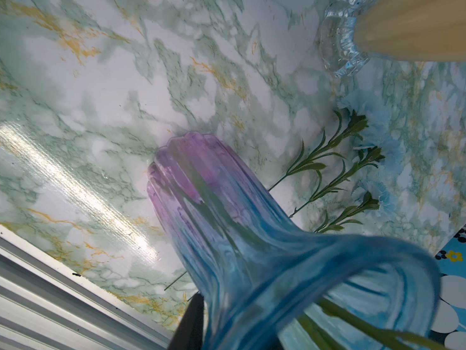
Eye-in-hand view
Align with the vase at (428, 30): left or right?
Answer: right
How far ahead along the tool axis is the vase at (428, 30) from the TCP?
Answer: 14.2 cm
